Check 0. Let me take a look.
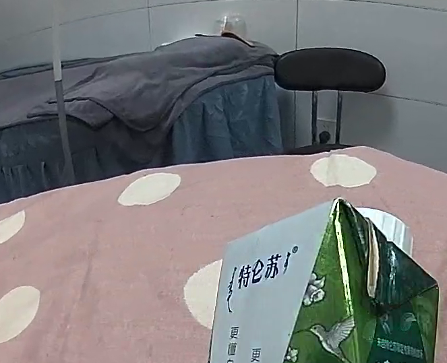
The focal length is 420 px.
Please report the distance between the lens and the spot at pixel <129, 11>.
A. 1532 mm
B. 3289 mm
A
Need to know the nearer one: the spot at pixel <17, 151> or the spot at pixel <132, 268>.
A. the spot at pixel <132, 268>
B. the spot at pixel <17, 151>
A
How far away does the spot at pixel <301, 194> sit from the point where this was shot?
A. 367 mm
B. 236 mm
A
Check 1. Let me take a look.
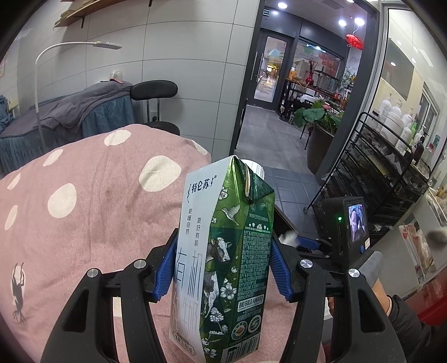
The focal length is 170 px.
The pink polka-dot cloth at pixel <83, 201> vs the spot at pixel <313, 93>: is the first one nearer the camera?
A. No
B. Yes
B
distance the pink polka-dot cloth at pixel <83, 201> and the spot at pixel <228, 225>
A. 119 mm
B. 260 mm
B
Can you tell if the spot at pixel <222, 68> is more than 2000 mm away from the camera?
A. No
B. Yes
A
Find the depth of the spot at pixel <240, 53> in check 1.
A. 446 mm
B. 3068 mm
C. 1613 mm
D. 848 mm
D
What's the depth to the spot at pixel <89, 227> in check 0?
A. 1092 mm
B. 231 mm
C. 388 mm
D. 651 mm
C
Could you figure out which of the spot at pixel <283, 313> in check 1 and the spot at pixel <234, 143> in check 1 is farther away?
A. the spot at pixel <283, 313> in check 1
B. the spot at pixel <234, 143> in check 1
B
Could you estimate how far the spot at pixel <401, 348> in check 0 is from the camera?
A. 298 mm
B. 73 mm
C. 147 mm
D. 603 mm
B
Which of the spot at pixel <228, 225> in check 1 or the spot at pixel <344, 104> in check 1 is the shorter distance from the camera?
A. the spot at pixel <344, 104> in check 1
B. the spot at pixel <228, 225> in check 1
B
